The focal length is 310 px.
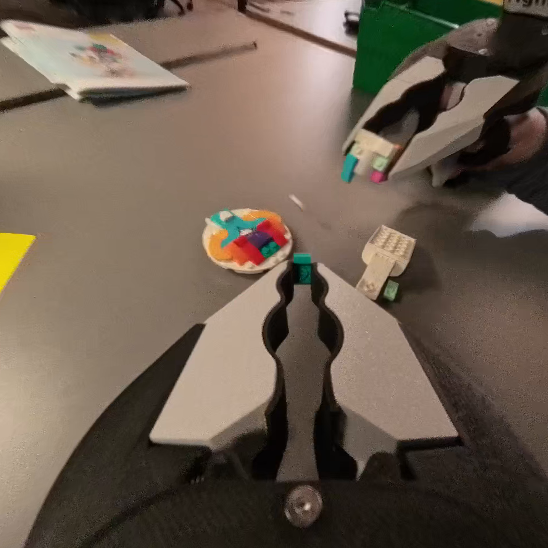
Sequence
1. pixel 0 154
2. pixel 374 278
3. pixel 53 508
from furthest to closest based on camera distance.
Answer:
pixel 0 154, pixel 374 278, pixel 53 508

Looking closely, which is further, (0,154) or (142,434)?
(0,154)

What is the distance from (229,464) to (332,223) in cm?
23.3

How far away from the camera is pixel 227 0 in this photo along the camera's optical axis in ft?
11.980

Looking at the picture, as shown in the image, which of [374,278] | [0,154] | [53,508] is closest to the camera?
[53,508]

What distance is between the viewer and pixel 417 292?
0.221 meters

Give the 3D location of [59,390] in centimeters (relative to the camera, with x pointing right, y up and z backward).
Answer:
(-10.6, -5.9, -16.3)

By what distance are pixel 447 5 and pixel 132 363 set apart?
684mm

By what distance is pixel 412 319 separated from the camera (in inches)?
8.05

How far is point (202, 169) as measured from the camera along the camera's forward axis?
303mm

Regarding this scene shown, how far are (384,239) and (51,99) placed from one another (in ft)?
1.221

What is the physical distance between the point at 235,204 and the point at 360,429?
0.234 meters

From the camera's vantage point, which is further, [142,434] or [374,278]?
[374,278]

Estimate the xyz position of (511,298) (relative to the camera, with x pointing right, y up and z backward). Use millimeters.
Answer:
(189, -20, -223)

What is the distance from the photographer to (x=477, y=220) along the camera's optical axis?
287 mm

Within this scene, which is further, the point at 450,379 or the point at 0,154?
the point at 0,154

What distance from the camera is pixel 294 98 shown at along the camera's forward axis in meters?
0.433

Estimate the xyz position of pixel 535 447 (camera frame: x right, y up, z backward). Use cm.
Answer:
(14.8, -9.8, -15.1)

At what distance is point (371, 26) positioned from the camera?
41.7 centimetres

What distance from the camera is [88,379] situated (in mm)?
167

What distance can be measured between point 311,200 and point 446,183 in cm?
16.3

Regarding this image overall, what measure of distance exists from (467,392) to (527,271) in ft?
0.821

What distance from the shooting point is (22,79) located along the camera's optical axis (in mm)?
382
